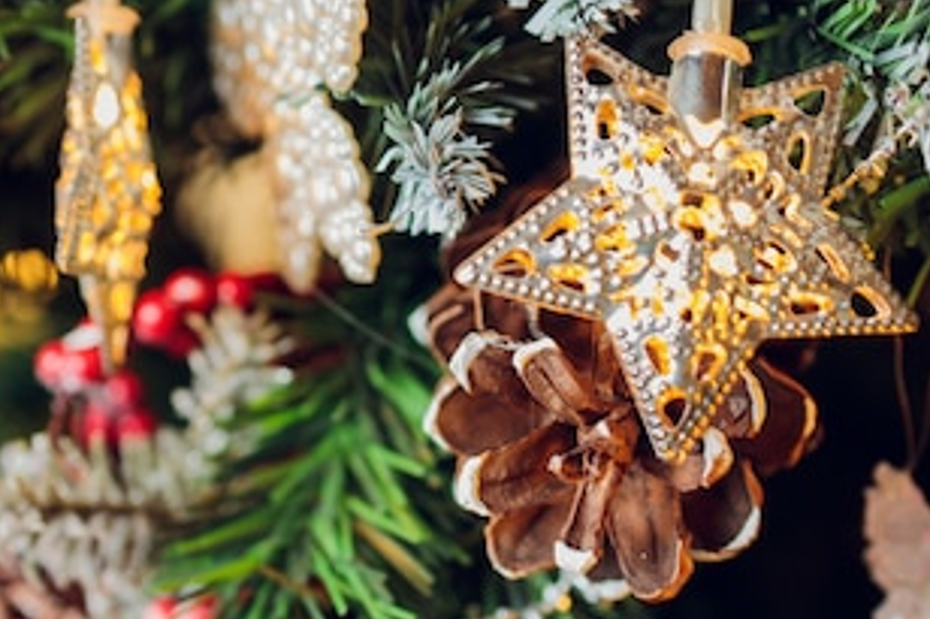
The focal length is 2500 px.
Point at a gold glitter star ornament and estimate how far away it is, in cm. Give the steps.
Position in the image: (692, 234)
Edge pixels: (572, 167), (904, 330)
Span in pixels = √((904 - 572)² + (330 - 167)²) = 370 px
Physical span ≈ 5.9 cm
Distance = focal length × physical span / span in pixels = 2500 × 5.9 / 370 = 39.9 cm
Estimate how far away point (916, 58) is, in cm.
39.0
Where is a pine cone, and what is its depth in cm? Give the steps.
Position in the image: (596, 448)
Edge pixels: (442, 384), (759, 517)
Span in pixels = √((759 - 442)² + (517 - 384)²) = 344 px
Physical span ≈ 5.8 cm
Distance = focal length × physical span / span in pixels = 2500 × 5.8 / 344 = 42.2 cm
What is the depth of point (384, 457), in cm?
46.8
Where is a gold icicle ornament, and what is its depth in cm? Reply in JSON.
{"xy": [107, 158], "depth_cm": 43.9}
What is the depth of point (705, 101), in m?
0.402
